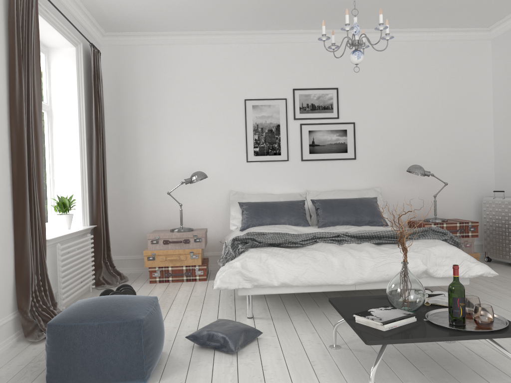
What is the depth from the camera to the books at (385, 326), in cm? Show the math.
Edge pixels: (355, 322), (415, 321)
True size across the view ~ 31.9 cm
Apparent size = sqrt((415 - 355)**2 + (322 - 321)**2) = 60 px
Focal length ~ 440 px
Depth = focal length * true size / apparent size = 440 * 31.9 / 60 = 233.9 cm
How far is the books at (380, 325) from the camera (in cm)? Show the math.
Edge pixels: (355, 321), (416, 321)
True size across the view ~ 32.2 cm
Apparent size = 416 - 355 = 61 px
Depth = focal length * true size / apparent size = 440 * 32.2 / 61 = 232.3 cm
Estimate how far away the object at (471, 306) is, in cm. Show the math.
Edge pixels: (471, 295), (472, 318)
True size across the view ~ 12.6 cm
Apparent size = sqrt((472 - 471)**2 + (318 - 295)**2) = 23 px
Depth = focal length * true size / apparent size = 440 * 12.6 / 23 = 241.0 cm
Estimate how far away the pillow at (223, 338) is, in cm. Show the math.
Edge pixels: (185, 337), (262, 332)
True size across the view ~ 51.7 cm
Apparent size = sqrt((262 - 185)**2 + (337 - 332)**2) = 77 px
Depth = focal length * true size / apparent size = 440 * 51.7 / 77 = 295.4 cm
